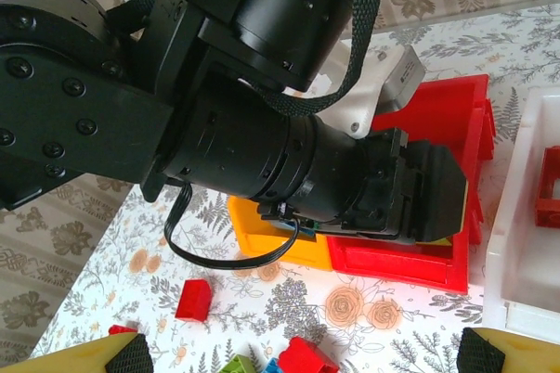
[request] To put the red lego at column 304, row 363 where the white container at column 540, row 267 is, should it go right or left in the photo?
[reply] Right.
[request] If the robot picked up the red lego at column 304, row 363 and carried it over to the white container at column 540, row 267, would it move up or down in the image?
[reply] Up.
